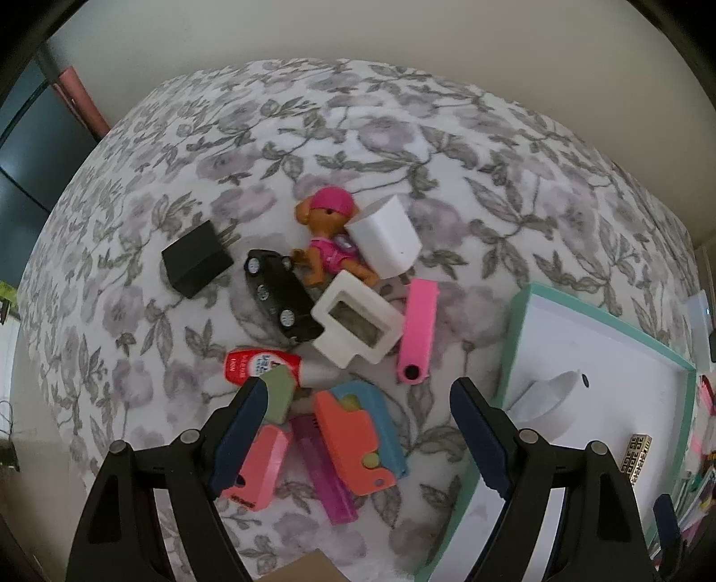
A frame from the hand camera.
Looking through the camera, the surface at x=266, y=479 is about 13.8 cm away.
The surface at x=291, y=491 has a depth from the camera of 15.3 cm.
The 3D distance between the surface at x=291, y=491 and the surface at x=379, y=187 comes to 24.4 cm.
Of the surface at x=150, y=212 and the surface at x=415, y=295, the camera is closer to the surface at x=415, y=295.
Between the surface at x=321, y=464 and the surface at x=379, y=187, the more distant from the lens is the surface at x=379, y=187.
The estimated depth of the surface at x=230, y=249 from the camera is 20.9 cm.
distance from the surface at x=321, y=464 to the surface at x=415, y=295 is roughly 11.6 cm
